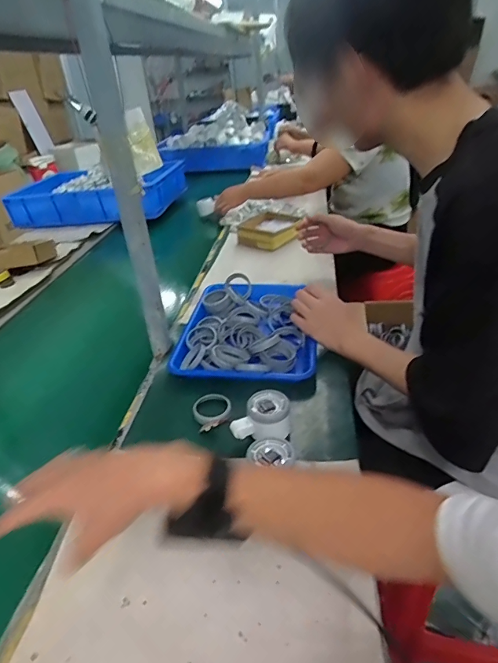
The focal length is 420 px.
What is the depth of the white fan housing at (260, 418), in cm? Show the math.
Edge pixels: (230, 423), (290, 423)
Actual size ~ 8.4 cm
Size in the image = 290 - 230 = 60 px
Distance = focal length * actual size / size in the image = 420 * 8.4 / 60 = 58.8 cm
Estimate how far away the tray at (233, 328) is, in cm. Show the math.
Edge pixels: (168, 359), (316, 359)
Actual size ~ 28.2 cm
Size in the image = 316 - 168 = 148 px
Distance = focal length * actual size / size in the image = 420 * 28.2 / 148 = 80.0 cm
